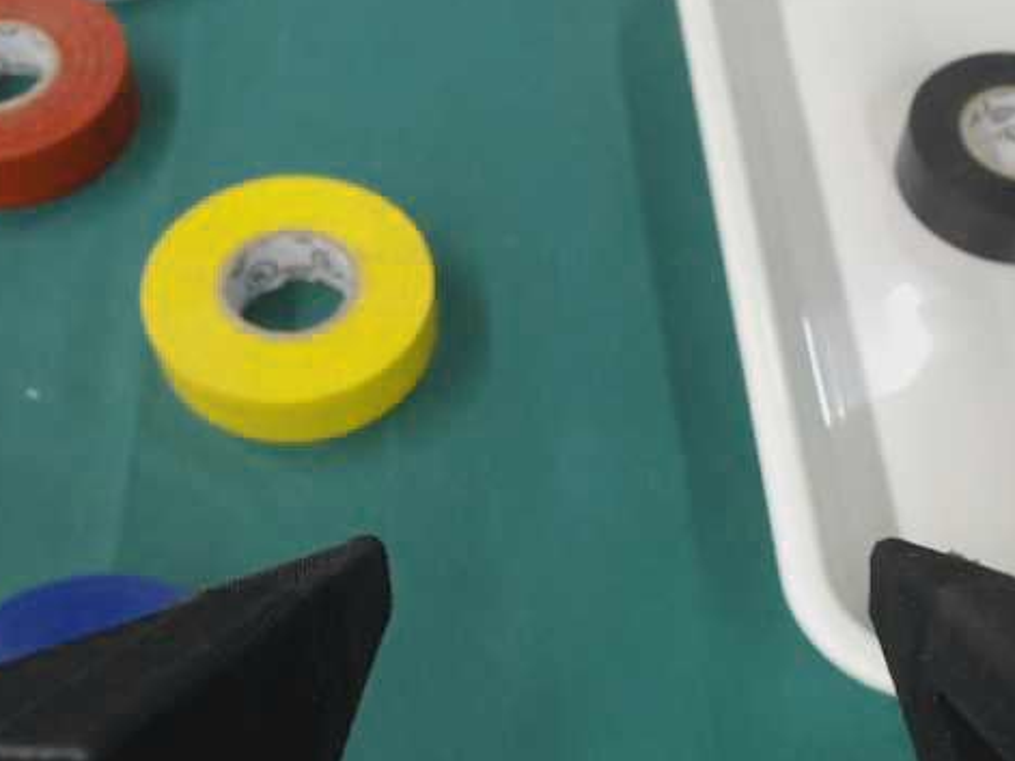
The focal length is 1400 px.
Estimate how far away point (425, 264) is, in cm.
36.6
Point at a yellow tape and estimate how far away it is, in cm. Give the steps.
Location: (300, 386)
Edge pixels: (143, 309), (434, 309)
Apparent span = 434 − 143 = 291 px
Real span ≈ 7.2 cm
Depth = focal length × real span ÷ apparent span = 1400 × 7.2 ÷ 291 = 34.6 cm
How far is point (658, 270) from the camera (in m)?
0.393
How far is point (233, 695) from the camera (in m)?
0.112
